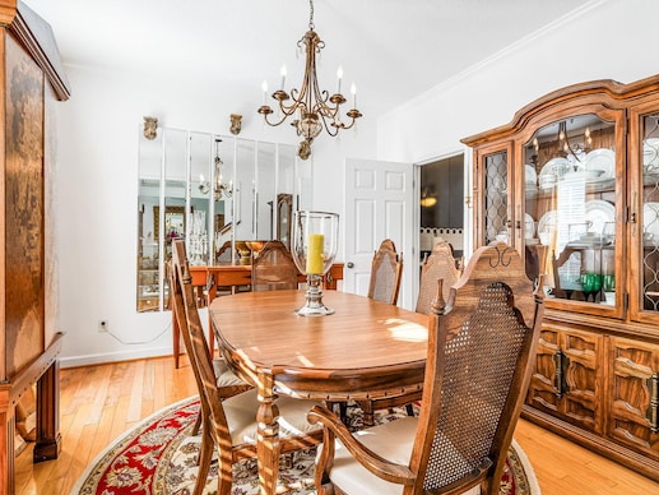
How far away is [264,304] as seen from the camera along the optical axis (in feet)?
7.54

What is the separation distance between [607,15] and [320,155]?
116 inches

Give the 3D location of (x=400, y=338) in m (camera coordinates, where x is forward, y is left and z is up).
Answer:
(1.46, -0.27, -0.34)

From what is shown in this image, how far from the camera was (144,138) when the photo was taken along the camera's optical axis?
154 inches

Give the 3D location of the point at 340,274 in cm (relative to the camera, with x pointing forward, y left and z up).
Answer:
(411, -13, -28)

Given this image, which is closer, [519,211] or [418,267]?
[519,211]

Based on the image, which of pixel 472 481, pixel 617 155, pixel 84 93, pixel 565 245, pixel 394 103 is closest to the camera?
pixel 472 481

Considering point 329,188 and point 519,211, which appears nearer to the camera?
point 519,211

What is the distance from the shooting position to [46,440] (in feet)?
6.85

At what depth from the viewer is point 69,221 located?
3.66 metres

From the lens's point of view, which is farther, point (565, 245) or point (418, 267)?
point (418, 267)

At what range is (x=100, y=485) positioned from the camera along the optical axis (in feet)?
6.08

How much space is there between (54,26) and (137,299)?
2257 mm

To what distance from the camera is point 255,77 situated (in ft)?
12.4

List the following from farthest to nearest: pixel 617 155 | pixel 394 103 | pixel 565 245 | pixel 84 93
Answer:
pixel 394 103, pixel 84 93, pixel 565 245, pixel 617 155

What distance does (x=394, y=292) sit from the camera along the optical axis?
257cm

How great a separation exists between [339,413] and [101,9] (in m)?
3.00

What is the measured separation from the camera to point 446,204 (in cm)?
565

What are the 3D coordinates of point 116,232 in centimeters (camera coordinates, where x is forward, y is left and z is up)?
(382, 195, 13)

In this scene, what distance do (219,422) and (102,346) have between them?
9.57 feet

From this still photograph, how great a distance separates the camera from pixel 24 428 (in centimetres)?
234

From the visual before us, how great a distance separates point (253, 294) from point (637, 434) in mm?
2292

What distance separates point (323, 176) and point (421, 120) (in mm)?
1265
